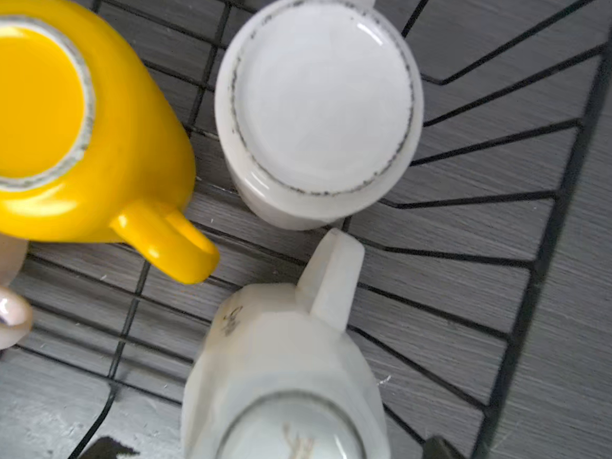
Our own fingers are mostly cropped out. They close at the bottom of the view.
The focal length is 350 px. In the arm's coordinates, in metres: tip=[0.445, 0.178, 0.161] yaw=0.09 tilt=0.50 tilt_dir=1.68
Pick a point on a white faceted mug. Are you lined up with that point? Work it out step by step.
White faceted mug: pixel (281, 424)
Spot straight below the gripper: (268, 436)
Gap right in the image ~ 0.004 m
Gap up in the image ~ 0.004 m
Image right, in the arm's axes = (cos(yaw), sin(yaw)) = (cos(0.09), sin(0.09)) = (0.996, 0.090)
Image up, in the arm's axes = (-sin(yaw), cos(yaw)) = (-0.090, 0.996)
Move = gap right * image right + gap up * image up = 0.004 * (0.996, 0.090) + 0.004 * (-0.090, 0.996) = (0.004, 0.004) m
Goal = tip + move = (0.445, 0.178) + (0.004, 0.004) = (0.449, 0.182) m
Distance to move = sqrt(0.004**2 + 0.004**2) = 0.006 m
Lined up (within 0.02 m)? 0.006 < 0.02, so yes
